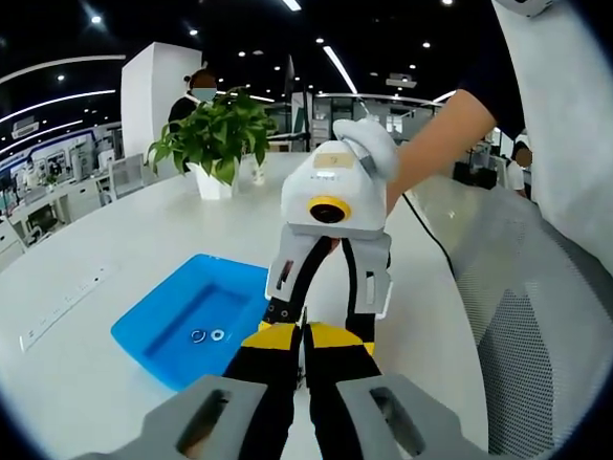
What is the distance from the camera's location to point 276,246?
396 mm

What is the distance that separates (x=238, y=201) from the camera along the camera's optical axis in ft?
2.06

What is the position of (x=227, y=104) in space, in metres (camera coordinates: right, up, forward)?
(-0.232, 0.374, 0.554)

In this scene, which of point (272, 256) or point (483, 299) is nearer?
point (483, 299)

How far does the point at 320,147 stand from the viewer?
146mm

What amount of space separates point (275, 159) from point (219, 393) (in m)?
1.44

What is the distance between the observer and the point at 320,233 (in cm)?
17.3

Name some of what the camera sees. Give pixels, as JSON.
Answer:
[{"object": "potted plant", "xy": [217, 145]}]

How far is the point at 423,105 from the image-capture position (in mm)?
4698

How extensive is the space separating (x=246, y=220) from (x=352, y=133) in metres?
0.40

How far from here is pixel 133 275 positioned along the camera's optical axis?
0.963 feet

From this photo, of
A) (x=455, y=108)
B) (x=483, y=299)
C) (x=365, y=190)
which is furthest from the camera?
(x=483, y=299)

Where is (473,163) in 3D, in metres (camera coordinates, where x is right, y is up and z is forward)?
(3.936, 1.511, 3.952)

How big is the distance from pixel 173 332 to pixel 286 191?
21.5 cm

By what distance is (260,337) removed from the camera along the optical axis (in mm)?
91

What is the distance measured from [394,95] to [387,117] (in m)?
0.70

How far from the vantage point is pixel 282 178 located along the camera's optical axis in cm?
87.1

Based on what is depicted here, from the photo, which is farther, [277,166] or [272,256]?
[277,166]
